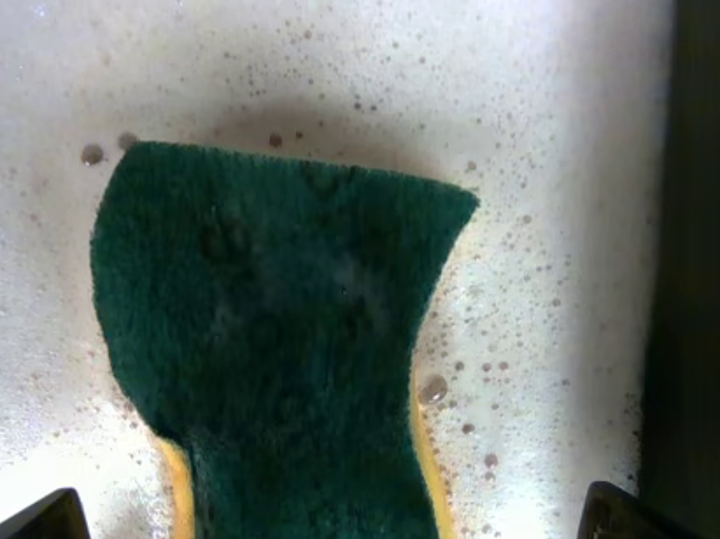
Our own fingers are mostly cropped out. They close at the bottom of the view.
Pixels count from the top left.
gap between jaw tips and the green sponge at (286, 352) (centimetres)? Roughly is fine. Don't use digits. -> three centimetres
